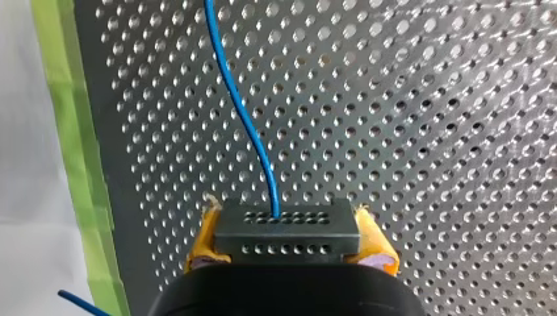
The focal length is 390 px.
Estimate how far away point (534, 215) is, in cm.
33.9
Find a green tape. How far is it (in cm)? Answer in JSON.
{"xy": [84, 152], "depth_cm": 39.5}
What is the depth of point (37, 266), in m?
0.470
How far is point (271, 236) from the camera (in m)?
0.108
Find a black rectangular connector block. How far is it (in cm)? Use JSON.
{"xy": [311, 236], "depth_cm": 10.8}
